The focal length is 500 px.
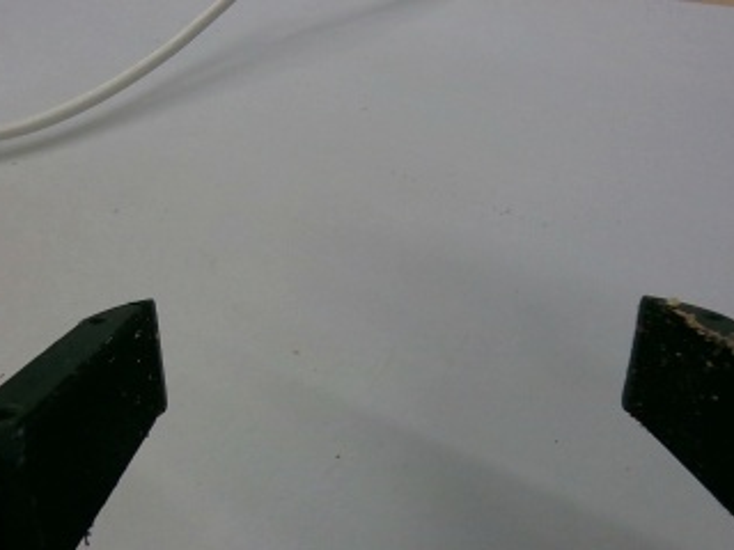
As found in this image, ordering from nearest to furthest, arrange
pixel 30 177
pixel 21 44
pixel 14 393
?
pixel 14 393 → pixel 30 177 → pixel 21 44

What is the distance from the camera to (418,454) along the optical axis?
0.136 m

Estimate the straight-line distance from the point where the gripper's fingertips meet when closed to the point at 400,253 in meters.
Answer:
0.073

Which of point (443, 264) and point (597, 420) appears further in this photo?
point (443, 264)

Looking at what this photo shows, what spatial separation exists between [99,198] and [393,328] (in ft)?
0.454

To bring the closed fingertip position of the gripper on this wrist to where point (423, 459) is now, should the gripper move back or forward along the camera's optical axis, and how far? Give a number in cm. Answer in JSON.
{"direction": "forward", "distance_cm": 2.3}

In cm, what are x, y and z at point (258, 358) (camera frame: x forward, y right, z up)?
(15.5, -3.4, -2.6)

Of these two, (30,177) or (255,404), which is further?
(30,177)

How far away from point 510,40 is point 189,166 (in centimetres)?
19.3

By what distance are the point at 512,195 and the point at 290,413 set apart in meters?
0.123

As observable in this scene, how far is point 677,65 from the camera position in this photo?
10.38 inches

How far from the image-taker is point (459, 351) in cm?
15.7

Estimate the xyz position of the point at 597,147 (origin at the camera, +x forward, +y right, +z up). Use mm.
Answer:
(221, 100, 55)

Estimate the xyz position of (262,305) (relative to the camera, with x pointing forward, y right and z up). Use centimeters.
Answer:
(16.9, -3.6, -1.1)

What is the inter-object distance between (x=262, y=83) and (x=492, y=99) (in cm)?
11.9

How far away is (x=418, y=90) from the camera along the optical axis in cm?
25.4

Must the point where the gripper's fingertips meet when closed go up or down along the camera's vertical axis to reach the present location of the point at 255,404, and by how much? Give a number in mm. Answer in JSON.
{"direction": "down", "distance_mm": 30}

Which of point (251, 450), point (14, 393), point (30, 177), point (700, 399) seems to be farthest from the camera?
point (30, 177)

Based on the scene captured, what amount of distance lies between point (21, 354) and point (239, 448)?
83mm

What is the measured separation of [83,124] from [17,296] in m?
0.110

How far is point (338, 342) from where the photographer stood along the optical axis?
0.523ft

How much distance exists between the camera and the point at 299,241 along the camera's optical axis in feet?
0.616

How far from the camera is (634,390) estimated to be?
95mm

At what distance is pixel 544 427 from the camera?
141mm

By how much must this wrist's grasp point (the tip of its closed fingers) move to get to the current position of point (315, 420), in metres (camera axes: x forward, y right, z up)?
(0.030, -0.018, -0.033)

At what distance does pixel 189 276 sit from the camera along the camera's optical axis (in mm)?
178

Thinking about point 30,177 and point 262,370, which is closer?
point 262,370
